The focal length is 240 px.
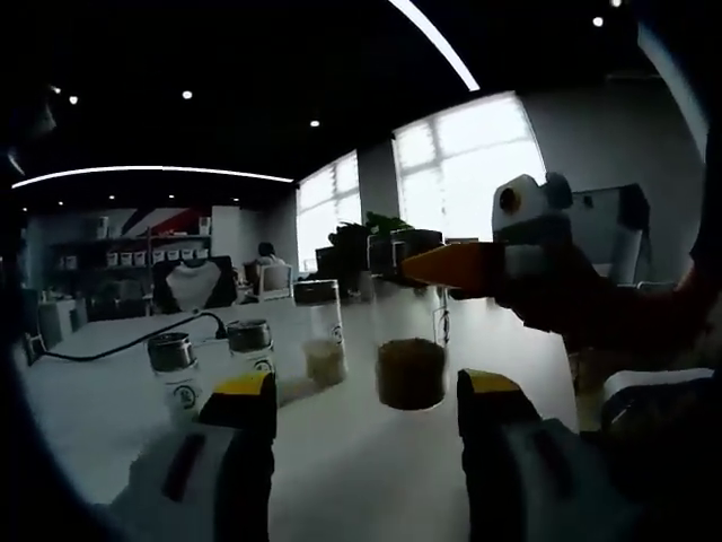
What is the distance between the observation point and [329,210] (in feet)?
12.027

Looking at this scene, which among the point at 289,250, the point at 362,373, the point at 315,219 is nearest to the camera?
the point at 362,373

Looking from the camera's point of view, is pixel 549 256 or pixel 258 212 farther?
pixel 258 212

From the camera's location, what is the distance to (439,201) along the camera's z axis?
2.460m

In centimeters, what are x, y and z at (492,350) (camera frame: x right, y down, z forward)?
(17.8, 11.5, 29.6)

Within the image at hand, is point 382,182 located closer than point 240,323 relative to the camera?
No

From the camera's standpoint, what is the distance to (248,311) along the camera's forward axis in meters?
0.825

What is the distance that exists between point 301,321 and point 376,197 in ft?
9.497

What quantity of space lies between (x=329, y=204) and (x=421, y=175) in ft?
5.390

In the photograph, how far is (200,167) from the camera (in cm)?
267.5

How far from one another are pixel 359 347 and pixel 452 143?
2620mm

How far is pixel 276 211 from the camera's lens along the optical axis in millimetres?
4713

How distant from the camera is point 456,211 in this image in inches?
92.01

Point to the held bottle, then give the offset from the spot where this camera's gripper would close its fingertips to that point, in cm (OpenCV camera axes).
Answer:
[411, 356], offset (2.8, 0.1, 1.0)

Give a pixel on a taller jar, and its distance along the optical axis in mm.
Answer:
(322, 333), 252 mm

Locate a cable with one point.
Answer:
(124,344)

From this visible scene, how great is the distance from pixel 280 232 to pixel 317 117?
281.6 centimetres

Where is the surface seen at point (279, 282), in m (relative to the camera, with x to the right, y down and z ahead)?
(-1.010, 0.134, 2.529)

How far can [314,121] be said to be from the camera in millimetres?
2287

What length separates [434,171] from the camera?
96.98 inches
